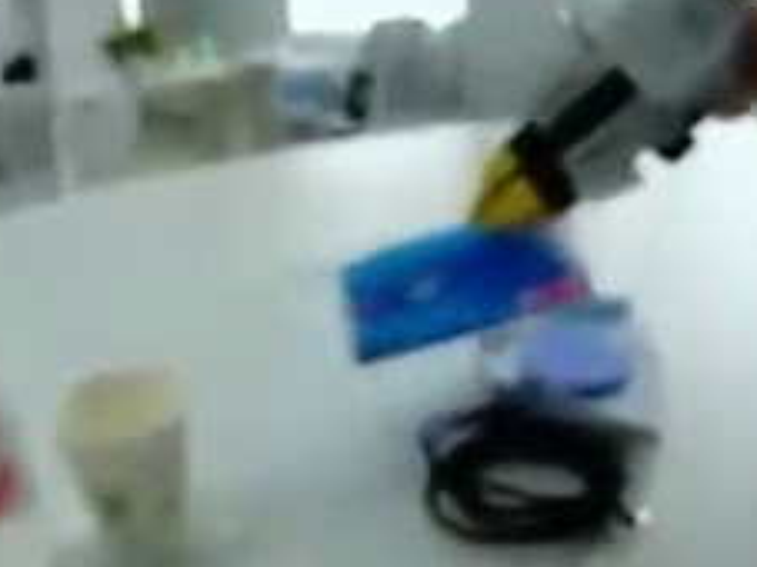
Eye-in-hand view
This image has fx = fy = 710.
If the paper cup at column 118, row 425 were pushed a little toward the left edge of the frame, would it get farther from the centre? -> Yes
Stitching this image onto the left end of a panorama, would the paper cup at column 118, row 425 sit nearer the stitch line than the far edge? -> No
